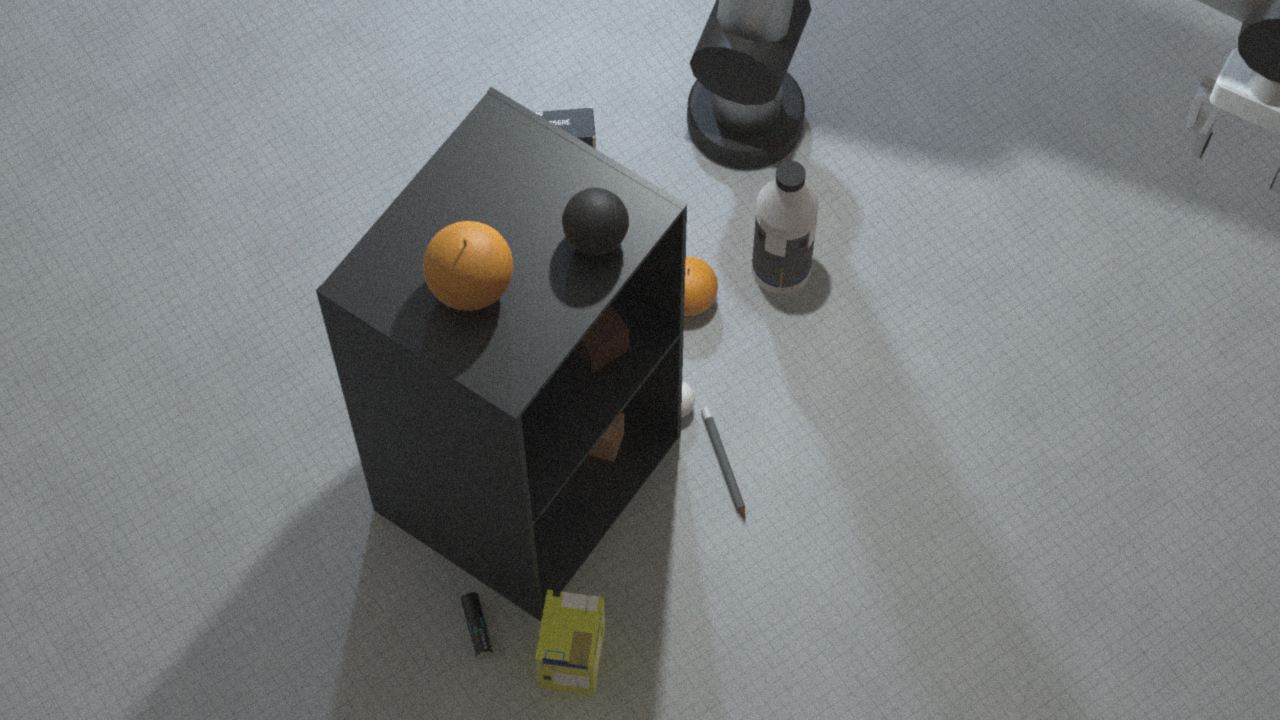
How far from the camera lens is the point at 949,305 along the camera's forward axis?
100.49 inches

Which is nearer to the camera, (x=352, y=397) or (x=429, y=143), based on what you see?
(x=352, y=397)

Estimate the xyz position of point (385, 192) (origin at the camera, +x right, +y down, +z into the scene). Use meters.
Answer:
(-0.279, -0.184, 2.618)

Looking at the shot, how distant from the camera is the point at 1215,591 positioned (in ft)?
7.892

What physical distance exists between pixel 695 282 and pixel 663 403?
15.0cm

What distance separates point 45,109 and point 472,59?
1.572ft

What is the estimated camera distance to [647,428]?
2.482 meters

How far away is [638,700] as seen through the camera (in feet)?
7.730

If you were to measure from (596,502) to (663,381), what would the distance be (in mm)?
155

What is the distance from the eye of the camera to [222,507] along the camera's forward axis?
245.0cm

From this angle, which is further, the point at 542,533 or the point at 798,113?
the point at 798,113

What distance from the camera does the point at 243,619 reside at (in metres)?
2.396

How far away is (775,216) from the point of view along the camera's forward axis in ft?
7.972

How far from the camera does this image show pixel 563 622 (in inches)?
90.58

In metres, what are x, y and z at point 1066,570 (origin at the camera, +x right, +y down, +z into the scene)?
(0.431, 0.213, 2.416)

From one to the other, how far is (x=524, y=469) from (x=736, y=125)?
0.669 m

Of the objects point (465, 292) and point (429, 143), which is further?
point (429, 143)
